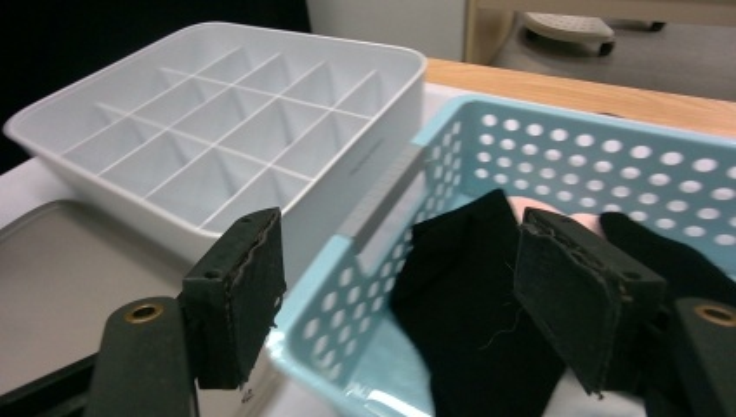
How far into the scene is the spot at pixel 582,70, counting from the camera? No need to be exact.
152 centimetres.
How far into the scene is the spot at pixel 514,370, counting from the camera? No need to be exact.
18 centimetres.
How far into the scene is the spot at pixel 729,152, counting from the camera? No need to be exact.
20 centimetres.
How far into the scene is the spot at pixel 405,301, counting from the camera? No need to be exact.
23 centimetres.
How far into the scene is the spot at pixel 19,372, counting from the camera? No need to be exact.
24 centimetres.
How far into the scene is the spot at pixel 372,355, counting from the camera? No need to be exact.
22 centimetres.
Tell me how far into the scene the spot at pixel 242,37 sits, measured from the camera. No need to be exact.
43 centimetres.
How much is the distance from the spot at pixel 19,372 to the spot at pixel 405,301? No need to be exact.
25 centimetres.
